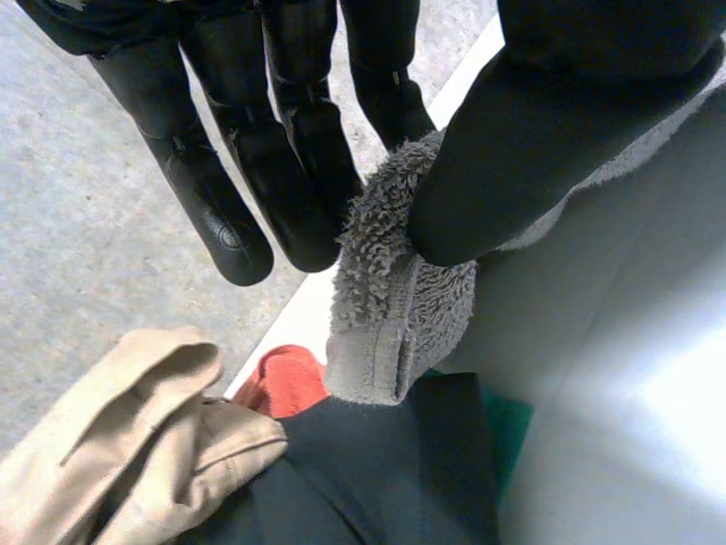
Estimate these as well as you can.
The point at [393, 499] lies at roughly 20 centimetres from the camera.
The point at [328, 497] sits 24 centimetres from the camera.
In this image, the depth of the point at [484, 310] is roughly 31 centimetres.
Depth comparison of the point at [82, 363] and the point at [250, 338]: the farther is the point at [250, 338].
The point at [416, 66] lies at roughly 82 centimetres from the camera.
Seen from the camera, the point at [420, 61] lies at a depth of 82 centimetres.
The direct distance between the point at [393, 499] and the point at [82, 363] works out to 57 centimetres.
